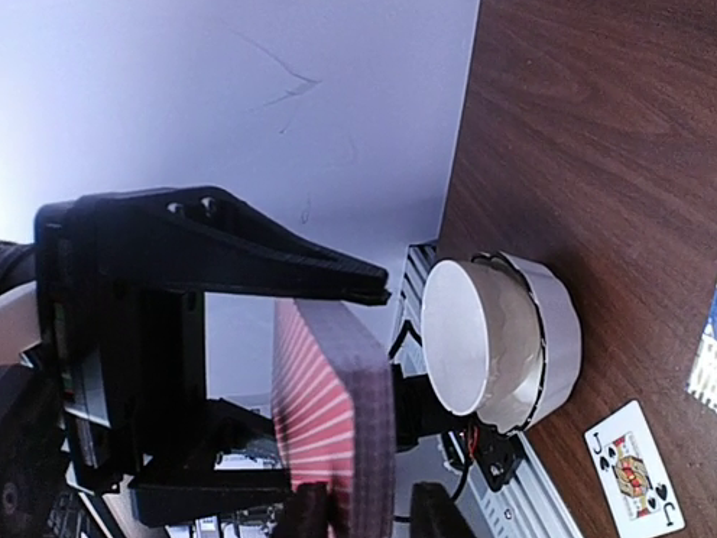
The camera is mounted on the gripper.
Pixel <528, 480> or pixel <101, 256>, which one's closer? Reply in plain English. Comparing pixel <101, 256> and pixel <528, 480>, the smaller distance from the camera belongs to pixel <101, 256>.
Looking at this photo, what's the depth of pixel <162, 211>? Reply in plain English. The estimated depth of pixel <162, 211> from the camera is 5.0 inches.
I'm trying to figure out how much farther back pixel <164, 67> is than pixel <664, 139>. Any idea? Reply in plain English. Compared with pixel <664, 139>, pixel <164, 67> is farther from the lens by 8.1 inches.
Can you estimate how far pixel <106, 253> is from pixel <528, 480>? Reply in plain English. As the crow flies, pixel <528, 480> to pixel <106, 253> is 15.3 inches.
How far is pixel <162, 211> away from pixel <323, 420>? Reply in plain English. Taking depth into account, pixel <162, 211> and pixel <323, 420> are 2.8 inches apart.
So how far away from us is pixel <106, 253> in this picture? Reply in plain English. From the lens, pixel <106, 253> is about 4.9 inches away.
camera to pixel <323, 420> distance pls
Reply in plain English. From the lens, pixel <323, 420> is about 4.2 inches away.
